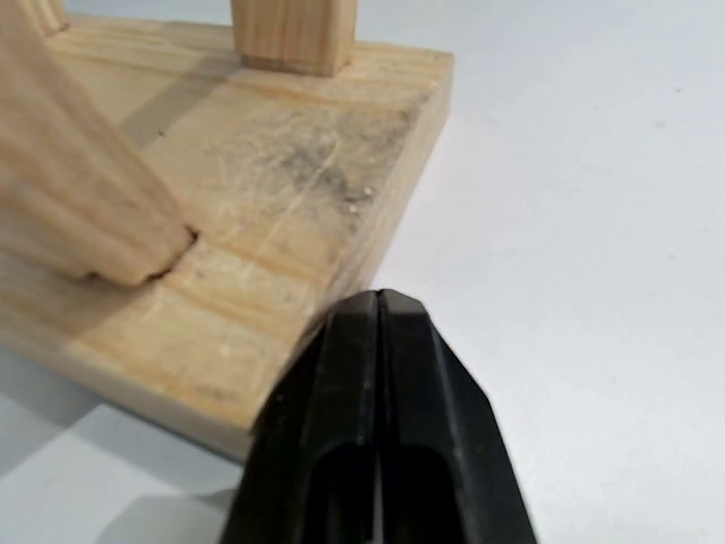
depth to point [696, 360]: 9.3cm
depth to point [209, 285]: 7.9cm
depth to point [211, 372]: 6.9cm
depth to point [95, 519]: 7.6cm
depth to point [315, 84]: 12.6cm
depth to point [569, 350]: 9.6cm
